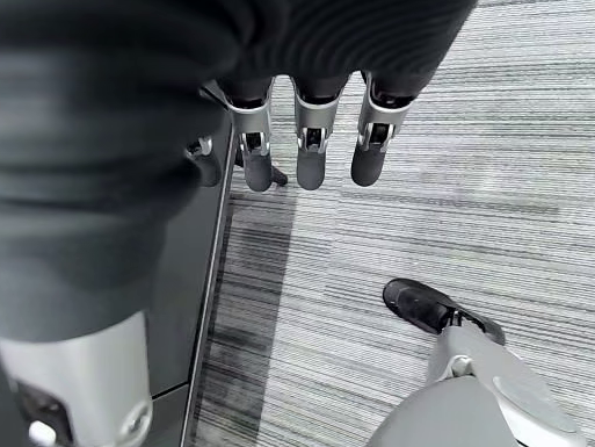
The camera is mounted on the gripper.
What's the range from the camera to the spot at (348, 278)? Answer in cm. Roughly is fine. Number only.
Answer:
66
I want to know how far the spot at (6, 253) is from the spot at (348, 278). Answer in cm. Roughly is fine. Number only.
Answer:
63
Distance of the spot at (127, 432) from the lens? Answer in cm. Roughly is fine. Number only.
Answer:
7
Which is the far one, the spot at (6, 253) or the spot at (548, 180)?
Answer:
spot at (548, 180)
Between the spot at (568, 209) and the spot at (313, 295), which is nearer the lens?
Answer:
spot at (568, 209)
Say the depth of the spot at (554, 44). Answer in cm. Roughly is fine. Number only.
Answer:
60
how far between the spot at (548, 180) and the spot at (554, 44)
Answer in cm. Roughly is fine. Number only.
Answer:
20
Judging from the image, how far is the spot at (313, 295) from the spot at (127, 432)? Answer in cm. Roughly is fine. Number only.
Answer:
62
